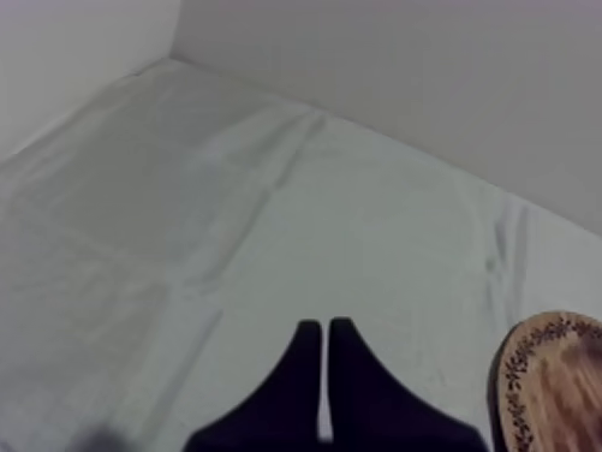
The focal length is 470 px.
does the back wall at <488, 84> sit closer to the lens than the board at <565, 385> does
Answer:
No.
distance camera the point at <486, 354>
Use millimeters.
Answer:
363 millimetres.
Tell me the distance from the camera to the point at <447, 158>. Use millimeters.
Answer:
603 millimetres.
Estimate how far from the lens the point at <586, 111> is. Use millimeters.
Answer:
500 millimetres.
